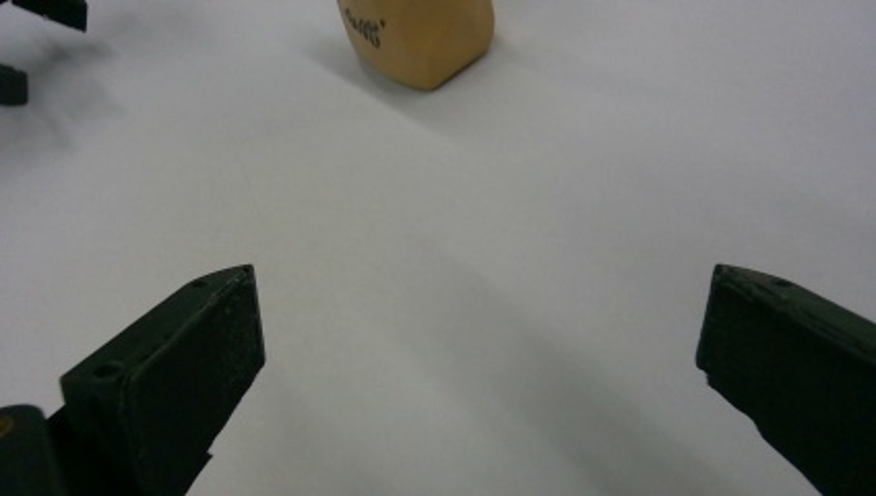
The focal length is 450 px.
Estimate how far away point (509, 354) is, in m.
0.15
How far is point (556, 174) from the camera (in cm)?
19.4
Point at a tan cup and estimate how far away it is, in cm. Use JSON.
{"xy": [418, 38], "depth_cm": 20.7}
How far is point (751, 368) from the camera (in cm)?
7.9
